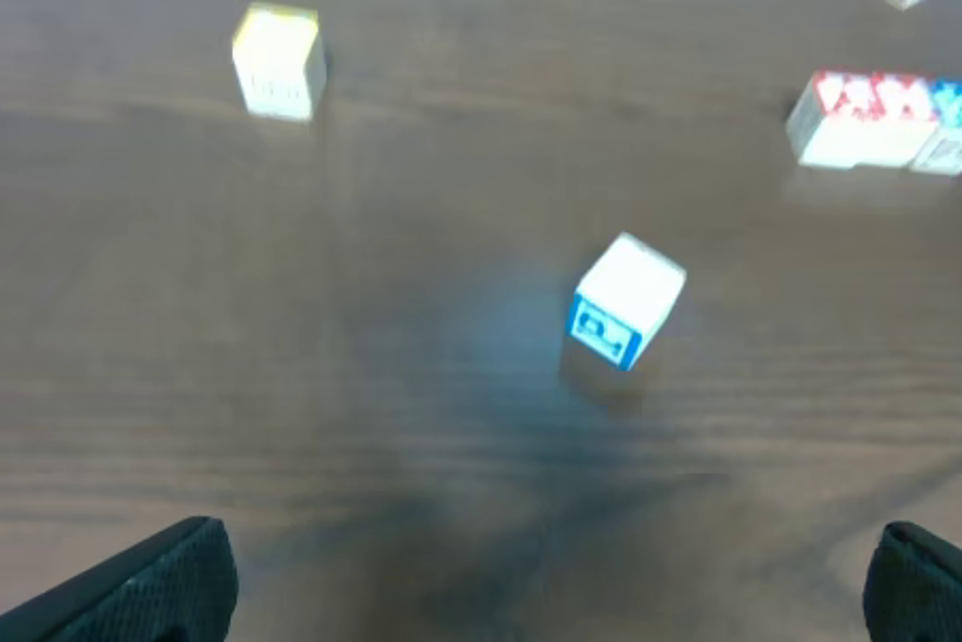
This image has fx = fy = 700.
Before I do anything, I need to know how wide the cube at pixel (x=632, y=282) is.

31 mm.

